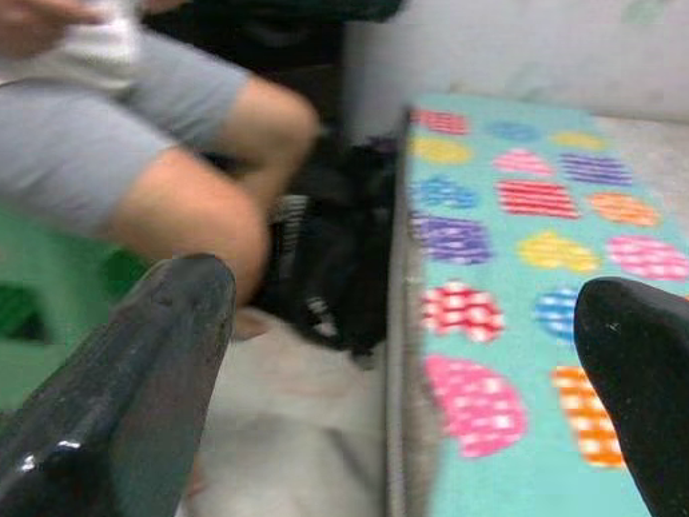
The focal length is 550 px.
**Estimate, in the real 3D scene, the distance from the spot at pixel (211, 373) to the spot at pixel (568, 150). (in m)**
1.231 meters.

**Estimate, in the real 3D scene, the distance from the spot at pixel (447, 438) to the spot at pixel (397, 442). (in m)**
0.088 meters.

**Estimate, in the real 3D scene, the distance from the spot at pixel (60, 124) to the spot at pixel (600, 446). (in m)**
0.659 meters.

